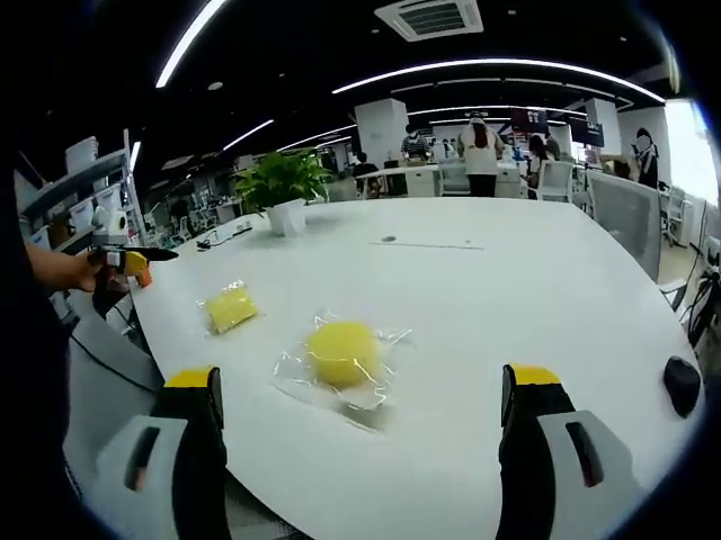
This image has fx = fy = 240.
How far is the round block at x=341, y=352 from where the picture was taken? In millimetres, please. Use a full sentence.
Looking through the camera, the round block at x=341, y=352 is about 246 mm away.
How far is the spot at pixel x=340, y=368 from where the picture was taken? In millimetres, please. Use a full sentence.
Looking through the camera, the spot at pixel x=340, y=368 is about 238 mm away.
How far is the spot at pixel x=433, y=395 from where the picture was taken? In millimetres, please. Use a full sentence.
Looking through the camera, the spot at pixel x=433, y=395 is about 213 mm away.
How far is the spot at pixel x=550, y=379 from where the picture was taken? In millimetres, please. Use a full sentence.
Looking through the camera, the spot at pixel x=550, y=379 is about 69 mm away.
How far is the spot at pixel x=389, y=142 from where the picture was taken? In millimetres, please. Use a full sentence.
Looking through the camera, the spot at pixel x=389, y=142 is about 5033 mm away.
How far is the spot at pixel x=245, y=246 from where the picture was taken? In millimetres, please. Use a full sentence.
Looking through the camera, the spot at pixel x=245, y=246 is about 878 mm away.
